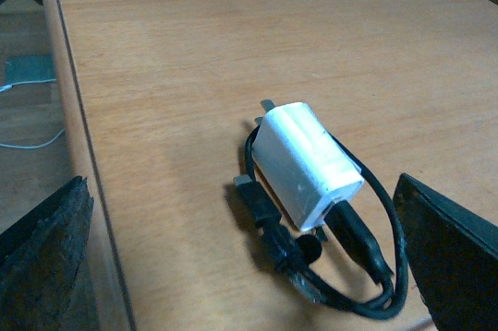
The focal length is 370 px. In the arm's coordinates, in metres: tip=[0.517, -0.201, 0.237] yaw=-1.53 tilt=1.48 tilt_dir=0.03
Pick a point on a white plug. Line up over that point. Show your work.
White plug: at (306, 168)
Spot straight below the gripper: (200, 314)
Gap right in the image ≈ 0.039 m
Gap up in the image ≈ 0.045 m
Image right, in the arm's axes = (cos(yaw), sin(yaw)) = (cos(-1.53), sin(-1.53)) = (0.041, -0.999)
Image up, in the arm's axes = (-sin(yaw), cos(yaw)) = (0.999, 0.041)
Move = gap right · image right + gap up · image up = 0.039 · (0.041, -0.999) + 0.045 · (0.999, 0.041) = (0.047, -0.037) m
Target = tip + move = (0.517, -0.201) + (0.047, -0.037) = (0.564, -0.238) m
Distance to move = √(0.047² + (-0.037)²) = 0.060 m
Lined up already (within 0.02 m)? 0.060 ≥ 0.02, so no
